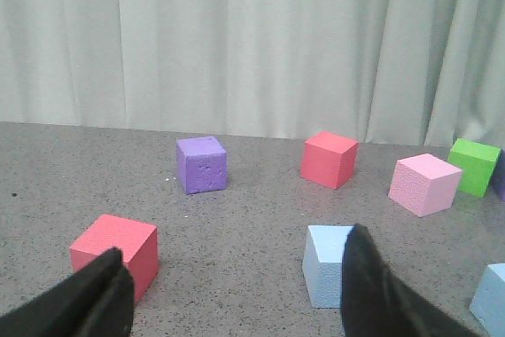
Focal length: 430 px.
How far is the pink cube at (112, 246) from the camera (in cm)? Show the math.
Real span ≈ 8.4 cm
Edges: (83, 232), (157, 270)
Apparent span = sqrt((157 - 83)^2 + (270 - 232)^2) = 83 px
Depth = focal length * real span / apparent span = 430 * 8.4 / 83 = 43.5 cm
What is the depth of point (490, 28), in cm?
72.6
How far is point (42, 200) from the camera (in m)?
0.581
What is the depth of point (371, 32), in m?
0.729
